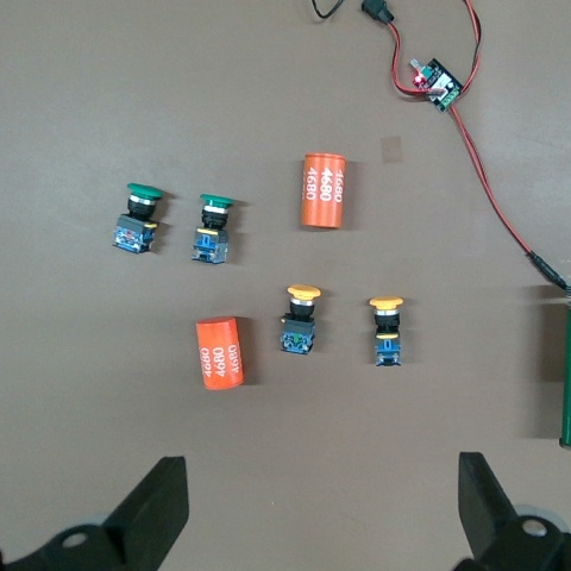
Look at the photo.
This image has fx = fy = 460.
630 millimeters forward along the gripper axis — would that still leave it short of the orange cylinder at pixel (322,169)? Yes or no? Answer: no
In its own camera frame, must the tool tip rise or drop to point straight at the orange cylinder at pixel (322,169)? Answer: I'd say up.
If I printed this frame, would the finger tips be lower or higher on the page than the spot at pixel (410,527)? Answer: In the frame, the finger tips appear higher than the spot at pixel (410,527).
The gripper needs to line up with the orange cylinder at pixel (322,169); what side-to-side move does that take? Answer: About 25 millimeters to the left, I think.
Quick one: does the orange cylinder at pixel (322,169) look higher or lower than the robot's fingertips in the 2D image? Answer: The orange cylinder at pixel (322,169) is higher in the 2D image.
